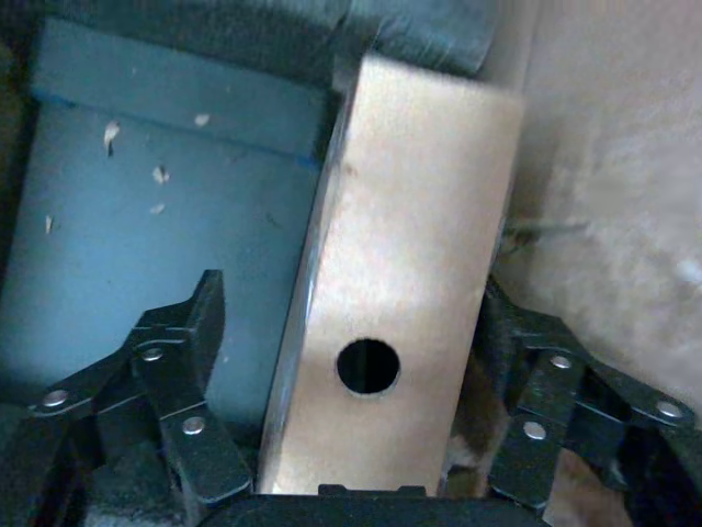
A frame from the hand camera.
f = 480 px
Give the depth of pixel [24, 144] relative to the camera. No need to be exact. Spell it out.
Two hundred sixty-nine millimetres

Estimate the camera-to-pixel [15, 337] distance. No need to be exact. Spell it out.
Two hundred seventy millimetres

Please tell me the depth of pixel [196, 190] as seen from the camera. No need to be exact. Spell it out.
Two hundred seventy-nine millimetres

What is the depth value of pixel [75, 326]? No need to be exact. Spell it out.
Two hundred seventy-five millimetres

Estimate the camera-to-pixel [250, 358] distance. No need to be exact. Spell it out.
Two hundred ninety-four millimetres

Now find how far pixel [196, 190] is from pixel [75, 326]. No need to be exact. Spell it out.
One hundred ten millimetres

